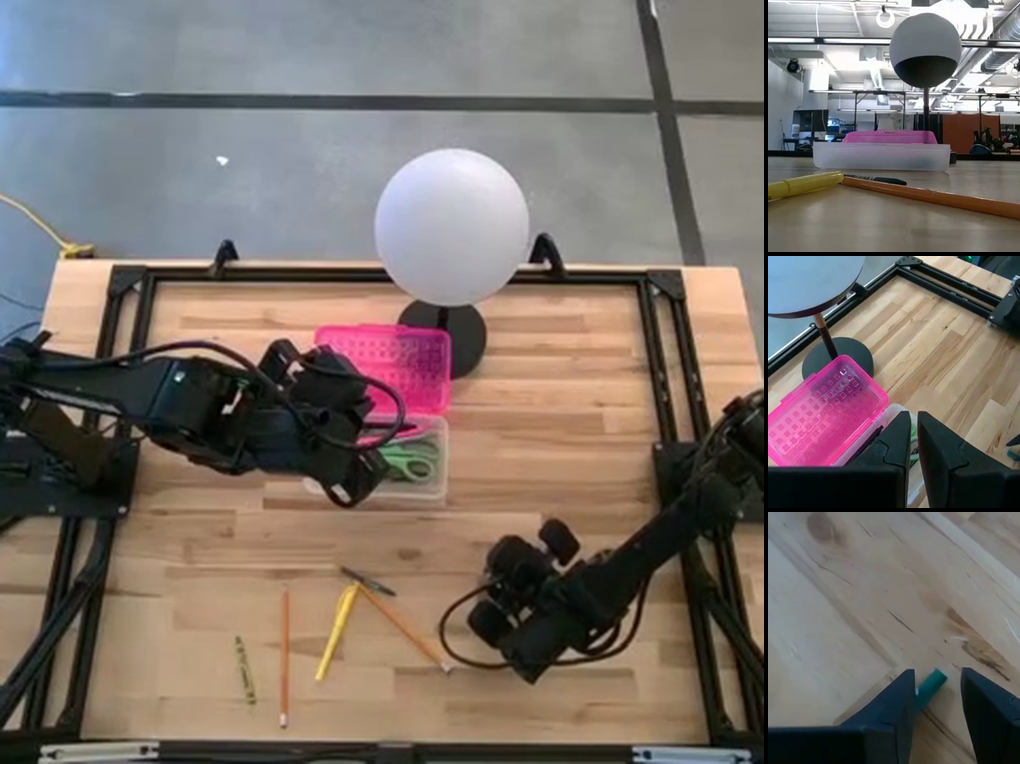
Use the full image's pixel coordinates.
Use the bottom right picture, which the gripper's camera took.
From the fingertips, the distance to the teal pen near <930, 683> comes to 1 centimetre.
